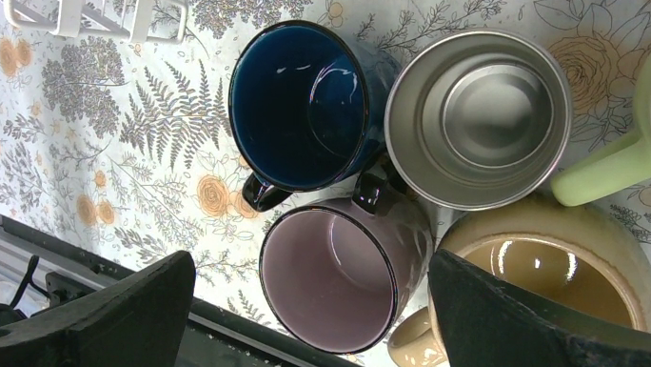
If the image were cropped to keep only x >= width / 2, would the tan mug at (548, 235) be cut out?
no
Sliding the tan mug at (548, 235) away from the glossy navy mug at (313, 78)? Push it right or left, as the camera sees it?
right
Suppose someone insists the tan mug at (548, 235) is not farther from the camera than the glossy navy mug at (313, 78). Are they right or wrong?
right
